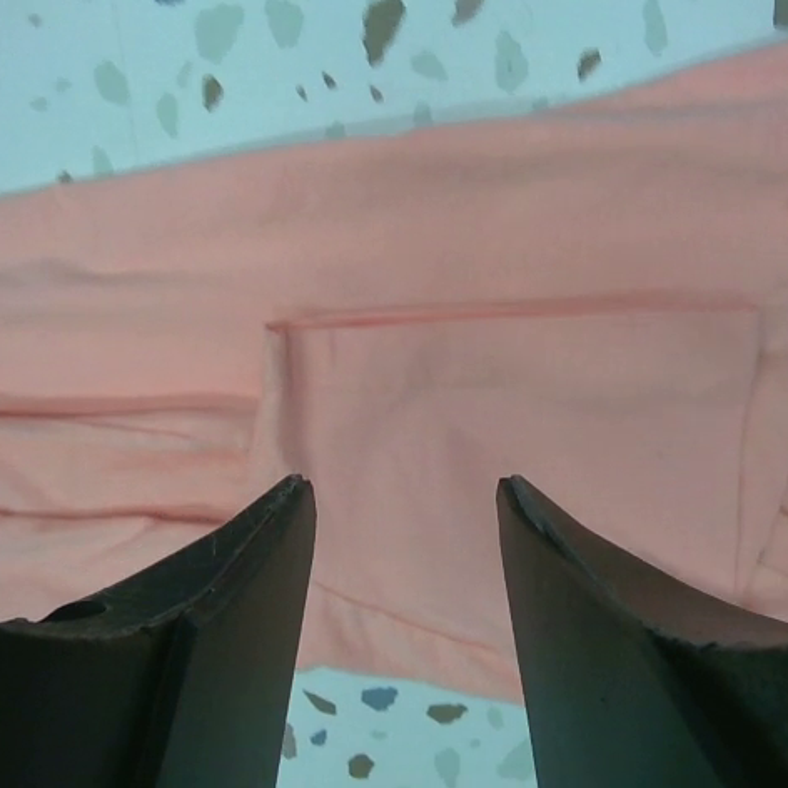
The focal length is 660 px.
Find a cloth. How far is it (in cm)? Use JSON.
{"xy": [598, 299], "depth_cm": 24.6}
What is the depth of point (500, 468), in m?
0.269
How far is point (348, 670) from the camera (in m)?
0.310
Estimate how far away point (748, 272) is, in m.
0.232
